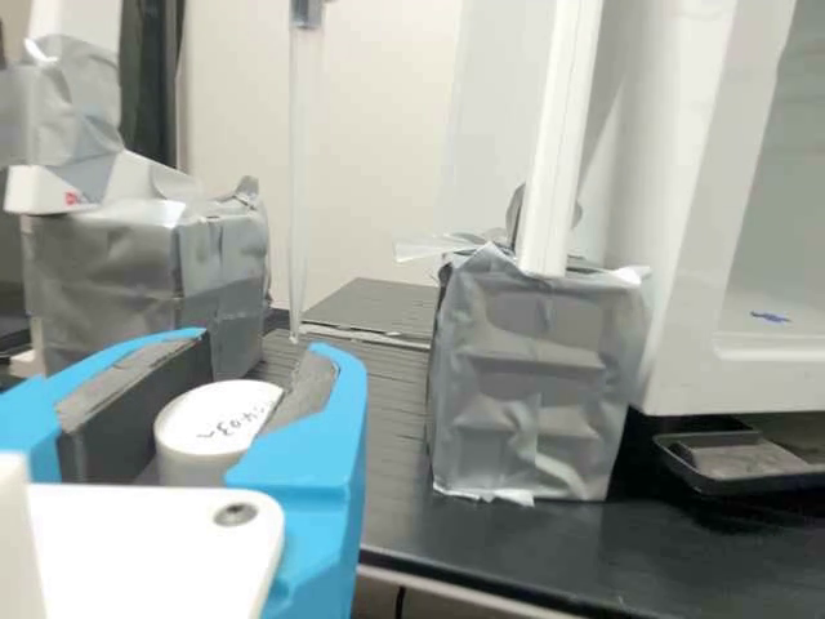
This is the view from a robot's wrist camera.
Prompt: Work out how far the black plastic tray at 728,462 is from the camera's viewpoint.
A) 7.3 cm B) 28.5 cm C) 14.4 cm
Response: B) 28.5 cm

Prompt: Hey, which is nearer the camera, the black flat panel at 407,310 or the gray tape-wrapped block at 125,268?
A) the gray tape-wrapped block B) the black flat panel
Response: A) the gray tape-wrapped block

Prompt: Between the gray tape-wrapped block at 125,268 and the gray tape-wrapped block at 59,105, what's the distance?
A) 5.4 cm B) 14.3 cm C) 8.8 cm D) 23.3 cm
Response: C) 8.8 cm

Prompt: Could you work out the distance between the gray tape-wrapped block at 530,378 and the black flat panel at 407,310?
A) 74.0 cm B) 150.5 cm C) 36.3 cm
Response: C) 36.3 cm

